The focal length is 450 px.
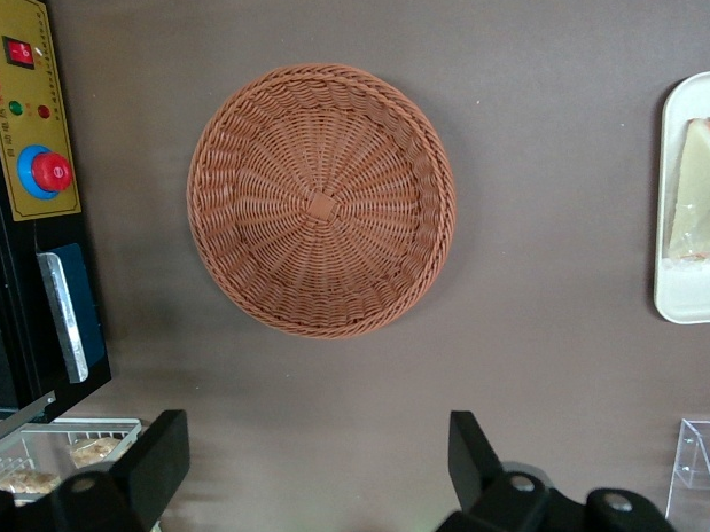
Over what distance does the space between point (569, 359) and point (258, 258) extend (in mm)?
399

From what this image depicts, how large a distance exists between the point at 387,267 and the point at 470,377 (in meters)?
0.182

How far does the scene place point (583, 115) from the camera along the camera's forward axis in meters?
0.467

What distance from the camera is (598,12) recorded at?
17.39 inches

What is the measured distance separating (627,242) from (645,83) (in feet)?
0.541

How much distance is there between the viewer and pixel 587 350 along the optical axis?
53.3cm

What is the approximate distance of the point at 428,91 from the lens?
480mm

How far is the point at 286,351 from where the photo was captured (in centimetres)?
58.7

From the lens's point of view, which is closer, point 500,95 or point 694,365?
point 500,95

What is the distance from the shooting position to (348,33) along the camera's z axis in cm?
47.6

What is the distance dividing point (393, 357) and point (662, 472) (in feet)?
1.231

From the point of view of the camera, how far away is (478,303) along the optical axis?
535 millimetres

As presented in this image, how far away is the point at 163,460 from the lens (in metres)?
0.128

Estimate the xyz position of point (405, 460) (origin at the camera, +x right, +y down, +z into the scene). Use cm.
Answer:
(7.0, 26.9, 60.8)

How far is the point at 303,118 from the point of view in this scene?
49.3 cm

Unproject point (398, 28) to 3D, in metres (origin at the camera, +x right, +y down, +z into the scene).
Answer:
(0.046, -0.249, 0.469)

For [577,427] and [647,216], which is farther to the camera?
[577,427]

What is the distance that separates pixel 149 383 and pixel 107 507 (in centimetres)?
59.6

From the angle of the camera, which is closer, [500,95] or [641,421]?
[500,95]

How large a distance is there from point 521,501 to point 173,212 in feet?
1.778

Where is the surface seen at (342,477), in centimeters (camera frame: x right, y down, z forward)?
(-1.8, 30.4, 63.0)

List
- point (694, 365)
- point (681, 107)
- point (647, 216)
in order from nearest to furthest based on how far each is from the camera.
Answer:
point (681, 107), point (647, 216), point (694, 365)

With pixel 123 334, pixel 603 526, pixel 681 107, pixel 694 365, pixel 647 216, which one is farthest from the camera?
pixel 123 334
